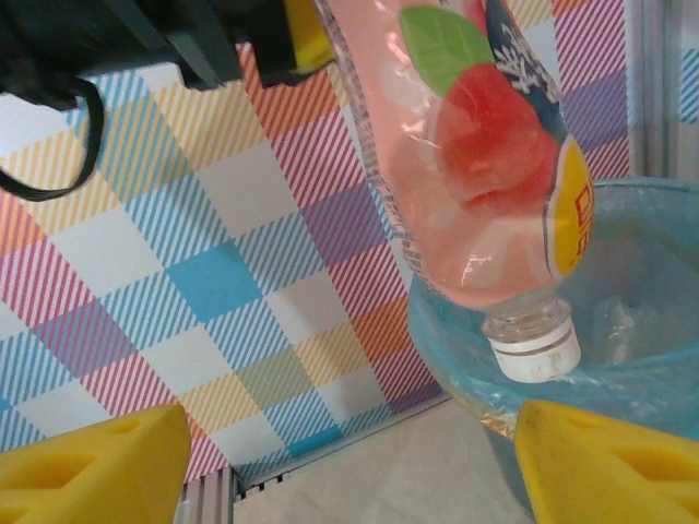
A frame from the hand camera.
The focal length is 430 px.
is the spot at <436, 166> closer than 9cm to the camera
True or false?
false

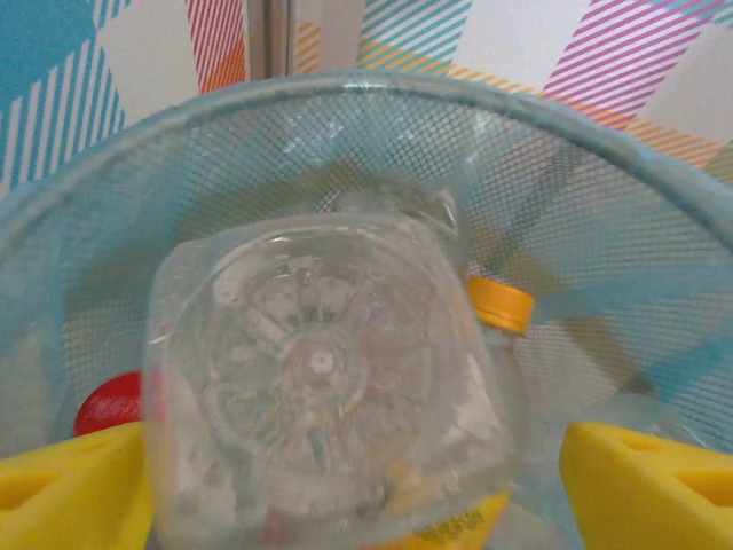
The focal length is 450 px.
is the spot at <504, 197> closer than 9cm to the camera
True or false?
false

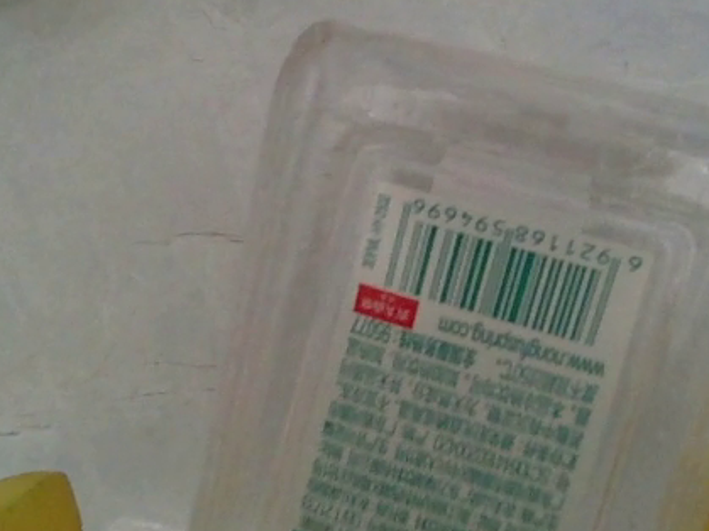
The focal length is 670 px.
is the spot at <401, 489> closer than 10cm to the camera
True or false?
true

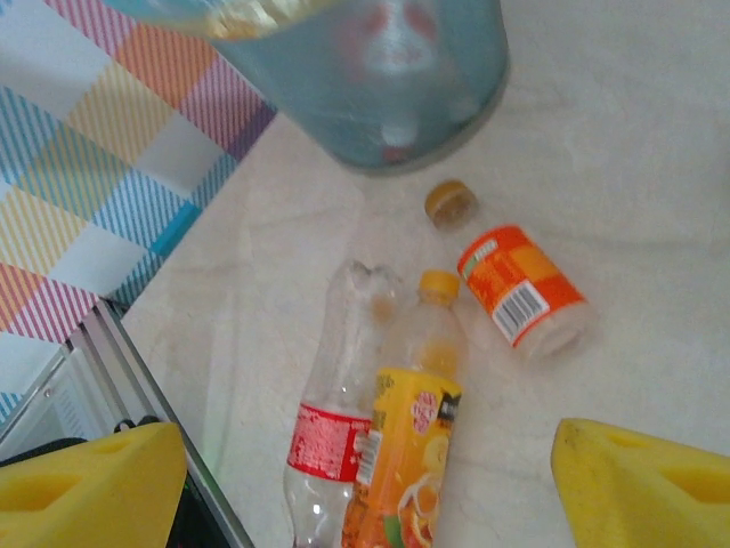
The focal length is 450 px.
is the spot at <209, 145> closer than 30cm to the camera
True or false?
false

